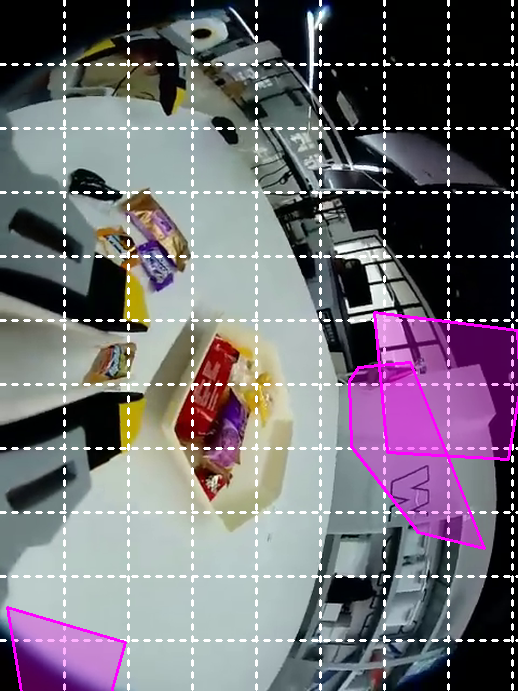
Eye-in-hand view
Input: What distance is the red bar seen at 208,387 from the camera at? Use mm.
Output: ~171 mm.
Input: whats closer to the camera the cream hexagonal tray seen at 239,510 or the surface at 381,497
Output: The cream hexagonal tray seen at 239,510.
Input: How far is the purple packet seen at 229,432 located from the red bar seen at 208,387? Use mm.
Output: ~40 mm.
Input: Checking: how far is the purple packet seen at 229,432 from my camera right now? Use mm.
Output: ~174 mm.
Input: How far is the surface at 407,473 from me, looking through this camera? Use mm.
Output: ~1660 mm.
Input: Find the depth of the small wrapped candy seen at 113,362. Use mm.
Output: ~93 mm.
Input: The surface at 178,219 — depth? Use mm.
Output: ~203 mm.
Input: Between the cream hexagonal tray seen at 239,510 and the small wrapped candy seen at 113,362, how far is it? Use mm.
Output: ~186 mm.
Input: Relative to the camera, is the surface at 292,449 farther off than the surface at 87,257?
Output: Yes.
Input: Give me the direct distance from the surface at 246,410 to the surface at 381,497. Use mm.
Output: ~878 mm.
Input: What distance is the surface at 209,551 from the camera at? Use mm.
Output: ~167 mm.
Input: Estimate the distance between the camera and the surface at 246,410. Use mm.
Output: ~207 mm.
